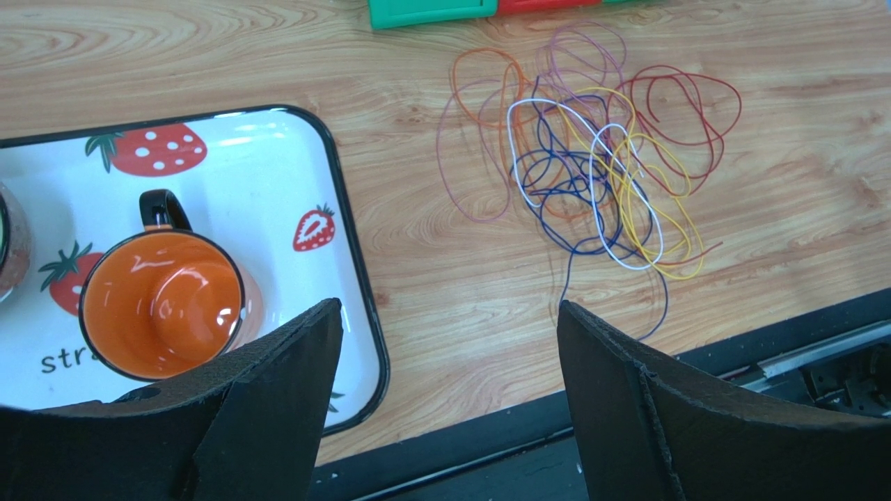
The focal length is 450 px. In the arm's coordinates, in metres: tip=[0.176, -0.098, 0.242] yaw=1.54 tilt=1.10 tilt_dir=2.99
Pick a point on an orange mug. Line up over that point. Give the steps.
Orange mug: at (171, 300)
Going straight down, the gripper lands at: (385, 333)
Gap right in the picture: about -0.160 m
Gap up in the picture: about 0.020 m
Picture right, in the arm's axes = (cos(yaw), sin(yaw)) = (cos(1.54), sin(1.54)) = (0.031, 1.000)
Picture up, in the arm's axes = (-sin(yaw), cos(yaw)) = (-1.000, 0.031)
Move = gap right * picture right + gap up * picture up = -0.160 * (0.031, 1.000) + 0.020 * (-1.000, 0.031) = (-0.025, -0.159) m
New position = tip + move = (0.176, -0.098) + (-0.025, -0.159) = (0.151, -0.257) m
Distance to move = sqrt((-0.025)^2 + (-0.159)^2) = 0.161 m
Lined up to begin with (within 0.02 m)? 0.161 >= 0.02, so no
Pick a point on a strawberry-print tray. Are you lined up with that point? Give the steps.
Strawberry-print tray: at (246, 164)
Going straight down, the gripper lands at: (385, 333)
Gap right in the picture: about -0.120 m
Gap up in the picture: about 0.132 m
Picture right, in the arm's axes = (cos(yaw), sin(yaw)) = (cos(1.54), sin(1.54)) = (0.031, 1.000)
Picture up, in the arm's axes = (-sin(yaw), cos(yaw)) = (-1.000, 0.031)
Move = gap right * picture right + gap up * picture up = -0.120 * (0.031, 1.000) + 0.132 * (-1.000, 0.031) = (-0.136, -0.116) m
New position = tip + move = (0.176, -0.098) + (-0.136, -0.116) = (0.040, -0.214) m
Distance to move = sqrt((-0.136)^2 + (-0.116)^2) = 0.179 m
Lined up (within 0.02 m)? 0.179 >= 0.02, so no
